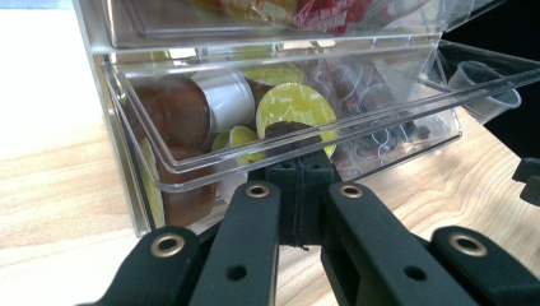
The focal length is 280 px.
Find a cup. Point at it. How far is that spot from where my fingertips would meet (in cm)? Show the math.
Where the fingertips would meet: pixel (295, 168), depth: about 11.2 cm
Cup: pixel (222, 83), depth: about 17.1 cm
Ahead = object depth - fingertip depth = 17.1 - 11.2 = 5.9 cm
Right of the fingertips: about -3.9 cm
Down from the fingertips: about -4.9 cm
Total distance = sqrt(ahead^2 + right^2 + down^2) = sqrt(5.9^2 + (-3.9)^2 + (-4.9)^2) = 8.6 cm
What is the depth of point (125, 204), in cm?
20.4
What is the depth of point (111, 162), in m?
0.220
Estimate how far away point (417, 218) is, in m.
0.271
